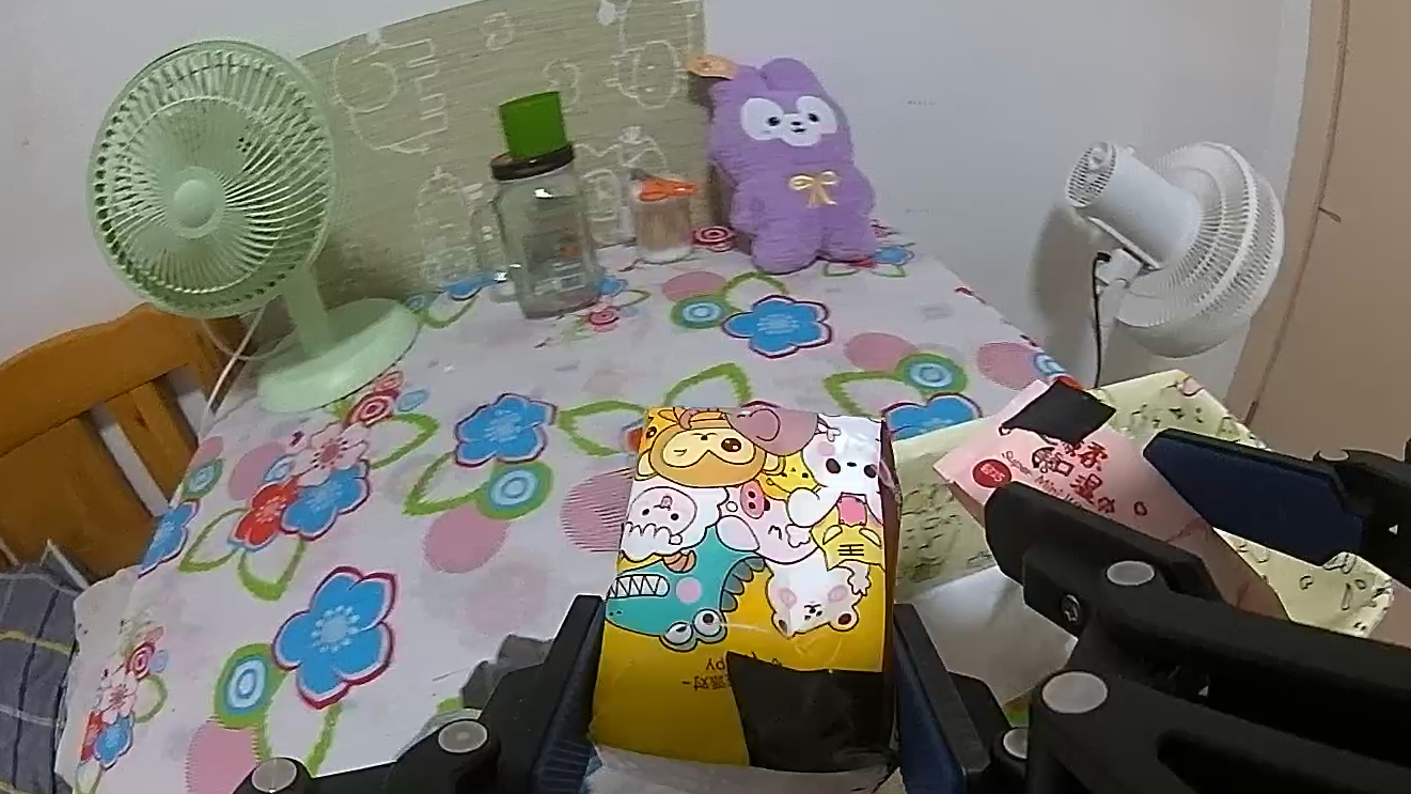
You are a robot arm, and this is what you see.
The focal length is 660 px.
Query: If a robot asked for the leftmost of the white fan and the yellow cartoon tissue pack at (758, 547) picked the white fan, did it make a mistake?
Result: yes
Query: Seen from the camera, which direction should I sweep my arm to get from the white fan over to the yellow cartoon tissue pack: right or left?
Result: left
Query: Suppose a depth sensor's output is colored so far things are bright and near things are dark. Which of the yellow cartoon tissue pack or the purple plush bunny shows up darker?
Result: the yellow cartoon tissue pack
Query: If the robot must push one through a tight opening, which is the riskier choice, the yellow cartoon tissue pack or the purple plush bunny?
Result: the purple plush bunny
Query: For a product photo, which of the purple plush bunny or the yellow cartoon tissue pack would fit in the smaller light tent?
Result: the yellow cartoon tissue pack
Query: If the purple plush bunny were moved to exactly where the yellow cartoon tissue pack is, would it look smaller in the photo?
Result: no
